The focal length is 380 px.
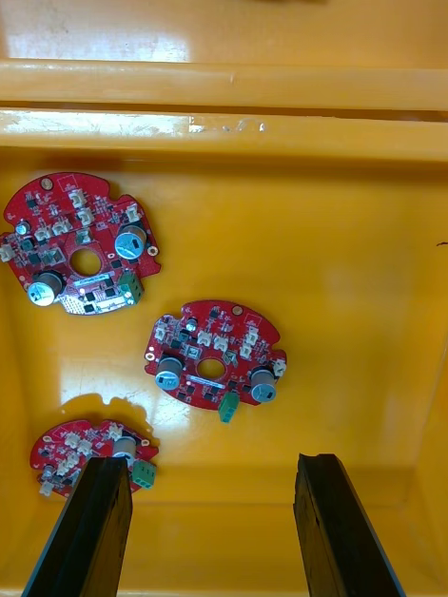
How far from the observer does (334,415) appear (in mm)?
282

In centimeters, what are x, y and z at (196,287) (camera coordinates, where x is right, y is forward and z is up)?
(-1.8, 24.3, 0.7)

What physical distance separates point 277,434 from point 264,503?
0.072 metres

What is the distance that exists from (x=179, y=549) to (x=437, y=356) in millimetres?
239

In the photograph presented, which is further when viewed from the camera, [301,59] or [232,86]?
[301,59]

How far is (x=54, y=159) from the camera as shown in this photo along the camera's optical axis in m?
0.209

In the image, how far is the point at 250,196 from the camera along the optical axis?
0.223 meters

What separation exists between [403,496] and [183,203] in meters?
0.295

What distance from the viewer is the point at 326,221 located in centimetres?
22.9

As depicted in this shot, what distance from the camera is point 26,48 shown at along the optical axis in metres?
0.193

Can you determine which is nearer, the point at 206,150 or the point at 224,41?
the point at 206,150

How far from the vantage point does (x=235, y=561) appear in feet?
0.915

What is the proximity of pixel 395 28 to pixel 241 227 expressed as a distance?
0.132 meters

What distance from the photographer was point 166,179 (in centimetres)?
21.8

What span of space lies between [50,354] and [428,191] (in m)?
0.268

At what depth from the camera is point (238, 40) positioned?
19.4 centimetres

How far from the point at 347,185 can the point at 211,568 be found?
0.927 ft

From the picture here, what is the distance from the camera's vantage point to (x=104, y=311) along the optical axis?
244mm

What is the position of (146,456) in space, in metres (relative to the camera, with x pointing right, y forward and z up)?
(-0.060, 0.289, -0.122)

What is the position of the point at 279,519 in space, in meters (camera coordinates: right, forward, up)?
(0.045, 0.307, -0.180)

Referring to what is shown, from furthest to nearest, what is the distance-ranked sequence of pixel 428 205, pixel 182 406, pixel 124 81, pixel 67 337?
pixel 182 406 > pixel 67 337 > pixel 428 205 > pixel 124 81

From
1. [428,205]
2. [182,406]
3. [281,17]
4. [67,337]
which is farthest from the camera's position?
[182,406]
